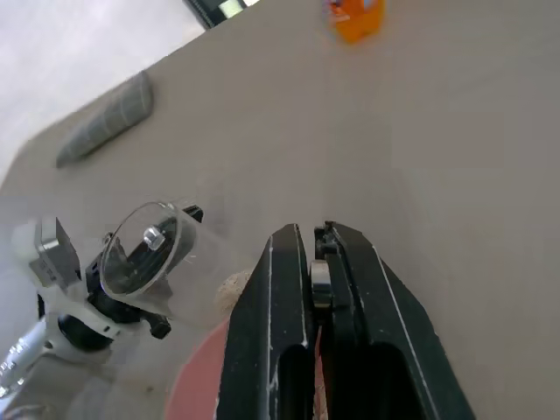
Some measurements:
Prompt: nearer the camera? the point at (286, 233) or the point at (283, 178)
Reply in plain English.
Response: The point at (286, 233) is nearer the lens.

Prompt: Depth check: is the point at (357, 238) in front of the point at (482, 234) from the camera's point of view?
Response: Yes.

Prompt: The point at (419, 249) — depth (centimeters)? No need to be exact. Reply in plain English.
Response: The camera is 25cm from the point at (419, 249).

Prompt: Between the point at (100, 113) and the point at (68, 381), which is at greater depth? Reply in plain English.
Response: It would be the point at (100, 113).

